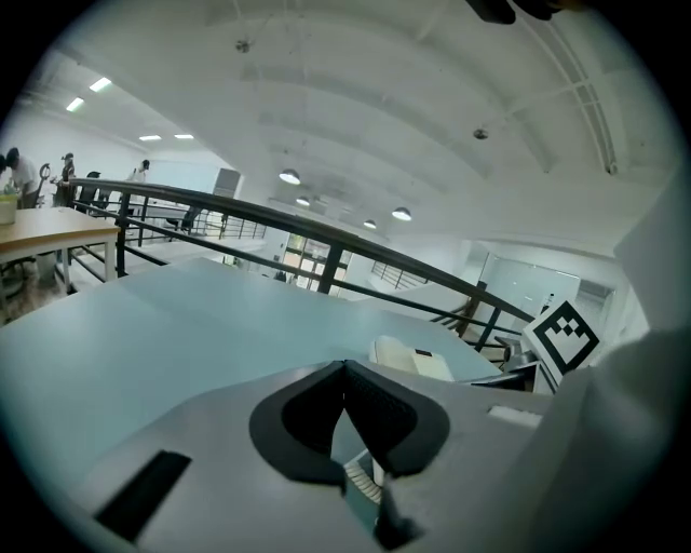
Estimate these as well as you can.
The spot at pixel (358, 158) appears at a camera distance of 394.5 centimeters.
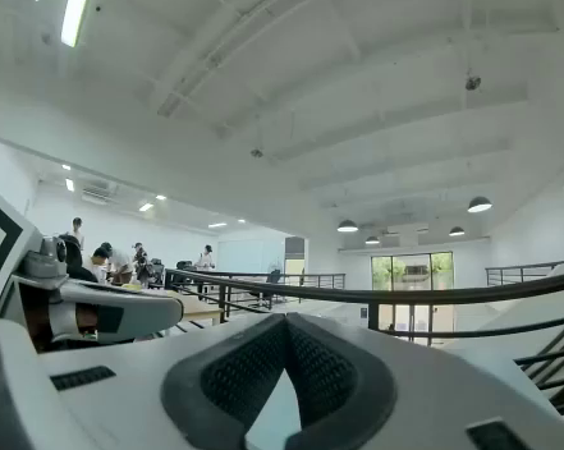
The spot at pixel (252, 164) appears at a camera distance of 437.2 centimeters.
